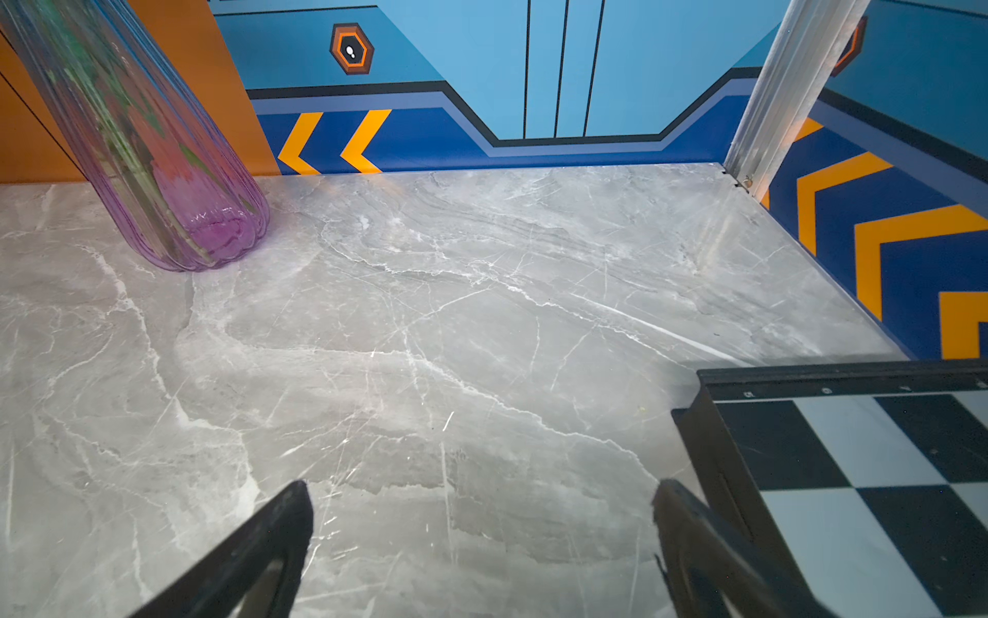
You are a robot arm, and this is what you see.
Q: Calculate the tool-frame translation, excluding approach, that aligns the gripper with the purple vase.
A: The offset is 224 millimeters left and 36 millimeters up.
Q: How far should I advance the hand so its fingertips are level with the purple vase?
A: 207 millimeters from the fingertips.
